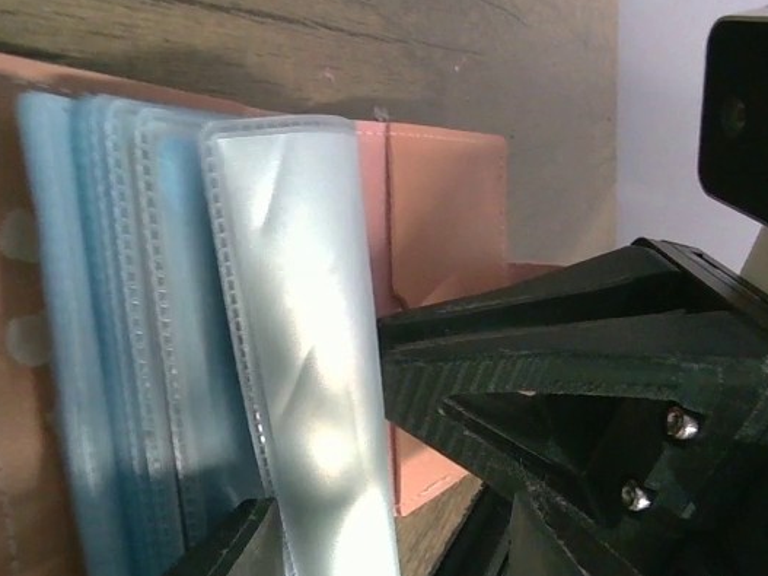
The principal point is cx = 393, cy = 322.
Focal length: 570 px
what's the x/y/z offset of the whitish credit card from the fingertips in m? camera axes: x right, y down, z forward
Answer: -0.015, -0.026, -0.004
